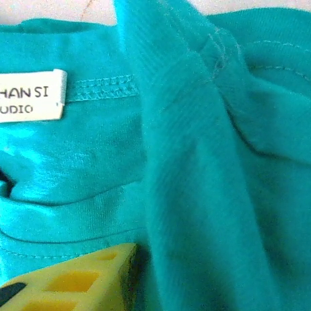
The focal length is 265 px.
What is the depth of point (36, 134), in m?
0.101
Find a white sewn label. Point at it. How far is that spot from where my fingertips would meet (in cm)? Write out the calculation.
Where the fingertips would meet: at (194, 255), depth: about 9.4 cm
White sewn label: at (21, 94), depth: about 10.0 cm
Forward = object depth - fingertip depth = 10.0 - 9.4 = 0.6 cm
Right of the fingertips: about -6.6 cm
Down from the fingertips: about -5.9 cm
Straight-line distance = sqrt(forward^2 + right^2 + down^2) = sqrt(0.6^2 + (-6.6)^2 + (-5.9)^2) = 8.9 cm
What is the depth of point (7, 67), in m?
0.101
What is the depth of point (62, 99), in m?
0.099
